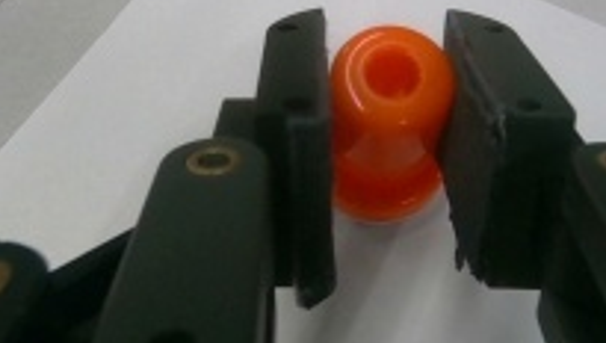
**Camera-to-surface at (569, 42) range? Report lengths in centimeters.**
12.6

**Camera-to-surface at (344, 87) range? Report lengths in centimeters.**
8.6

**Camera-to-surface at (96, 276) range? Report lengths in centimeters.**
7.0

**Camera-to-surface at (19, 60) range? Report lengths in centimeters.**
12.9

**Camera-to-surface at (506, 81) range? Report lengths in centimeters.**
7.7

